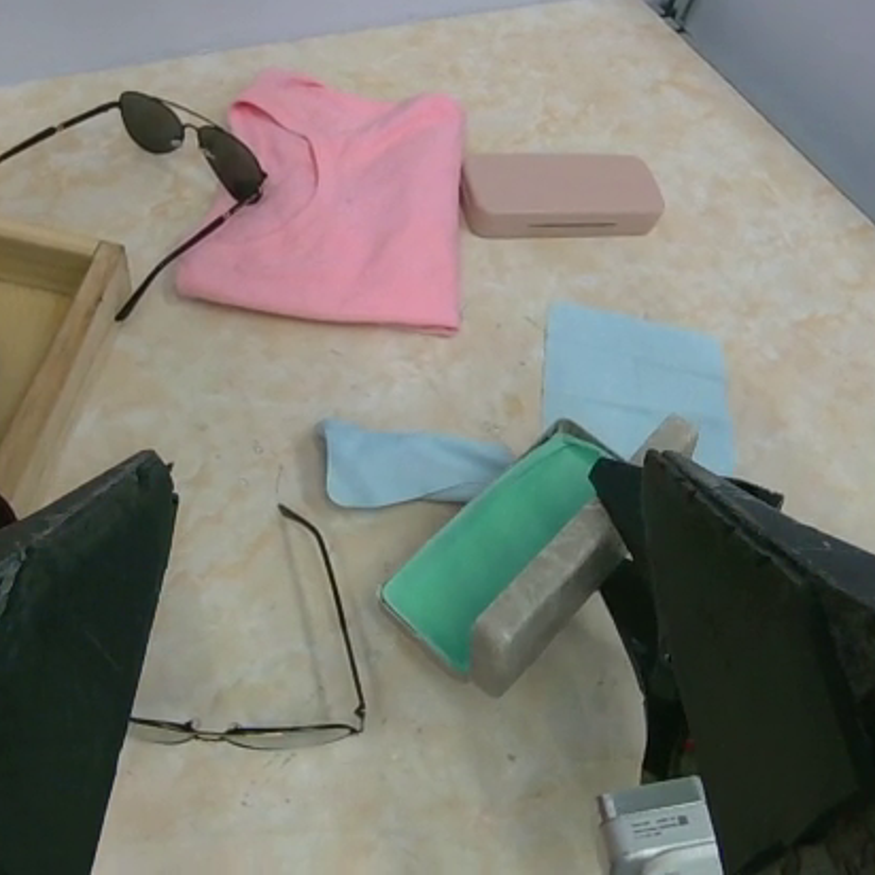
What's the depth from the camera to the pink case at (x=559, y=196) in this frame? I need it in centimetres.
66.0 cm

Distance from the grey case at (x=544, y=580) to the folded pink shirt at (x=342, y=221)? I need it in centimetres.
33.5 cm

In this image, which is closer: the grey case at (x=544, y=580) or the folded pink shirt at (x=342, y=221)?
The grey case

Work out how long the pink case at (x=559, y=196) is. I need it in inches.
6.6 in

